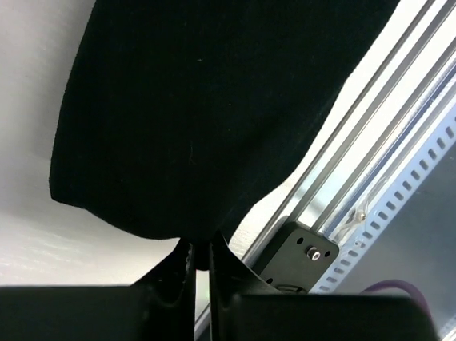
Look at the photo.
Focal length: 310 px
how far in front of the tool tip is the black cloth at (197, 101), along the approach 2.8 centimetres
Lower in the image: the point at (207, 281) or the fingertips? the point at (207, 281)
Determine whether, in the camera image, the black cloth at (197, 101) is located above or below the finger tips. above
